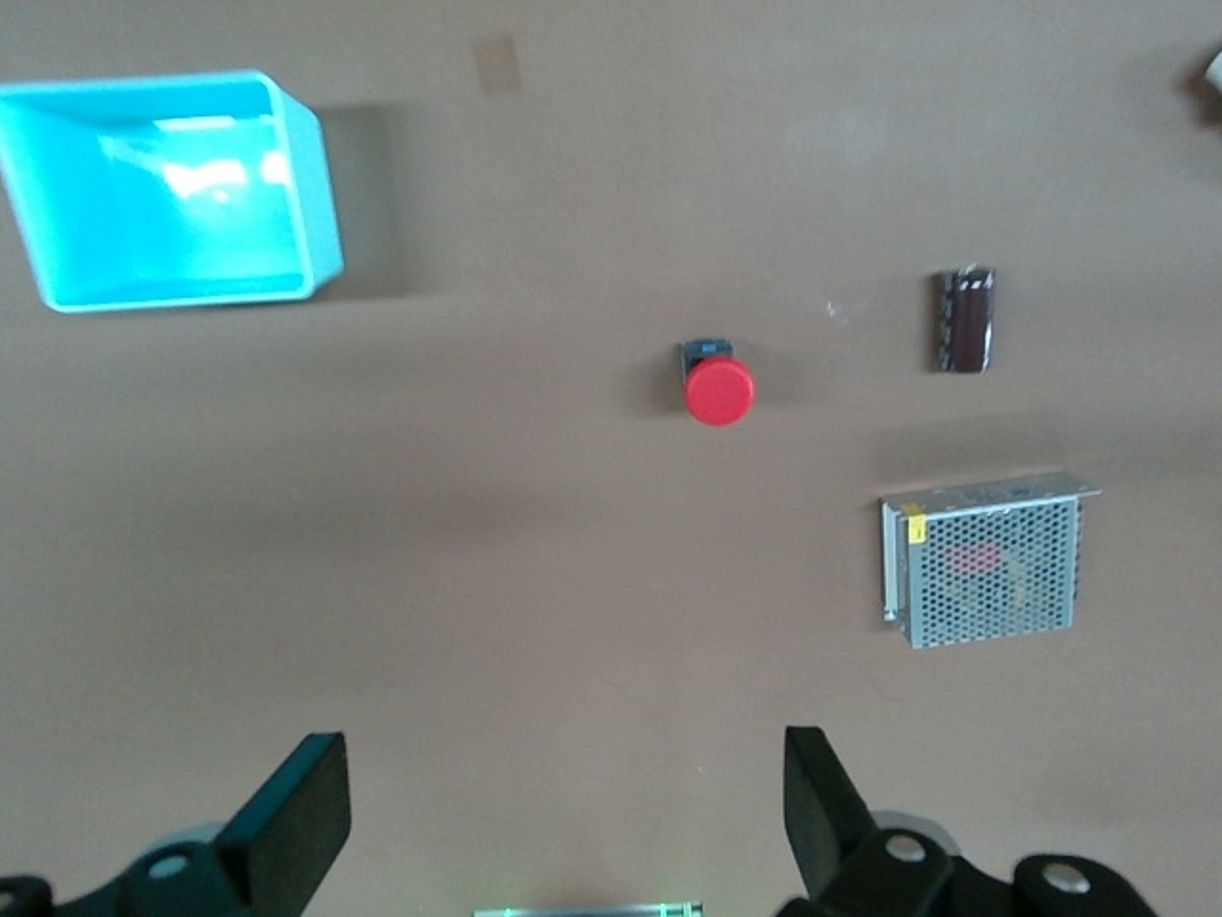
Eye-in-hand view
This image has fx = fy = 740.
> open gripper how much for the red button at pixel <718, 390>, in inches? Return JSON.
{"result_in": 1.4}
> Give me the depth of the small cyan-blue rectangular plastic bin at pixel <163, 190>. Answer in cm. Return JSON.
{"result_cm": 43.9}
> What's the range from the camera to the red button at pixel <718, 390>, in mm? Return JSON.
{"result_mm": 407}
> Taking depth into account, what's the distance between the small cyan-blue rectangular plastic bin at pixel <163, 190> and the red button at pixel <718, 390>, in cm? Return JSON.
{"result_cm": 35.1}
